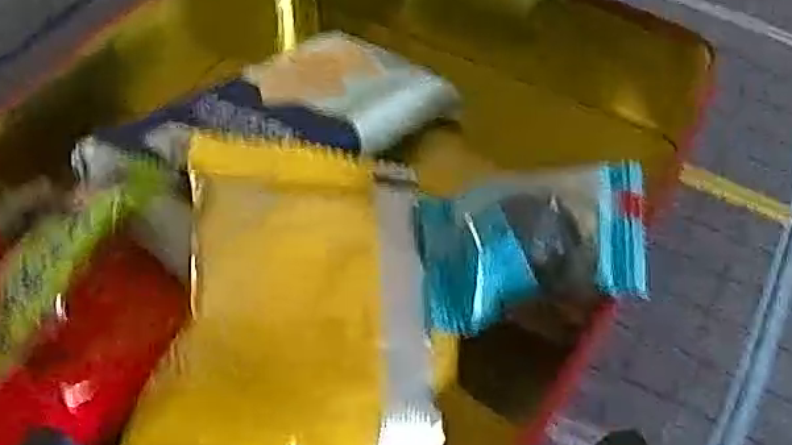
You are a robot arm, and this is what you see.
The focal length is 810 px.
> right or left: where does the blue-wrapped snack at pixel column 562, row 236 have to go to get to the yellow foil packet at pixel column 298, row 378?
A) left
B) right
A)
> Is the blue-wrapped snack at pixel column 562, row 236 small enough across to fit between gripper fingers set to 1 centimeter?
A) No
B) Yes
A)
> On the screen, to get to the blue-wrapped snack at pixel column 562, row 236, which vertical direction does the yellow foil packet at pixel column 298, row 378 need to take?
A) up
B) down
A)
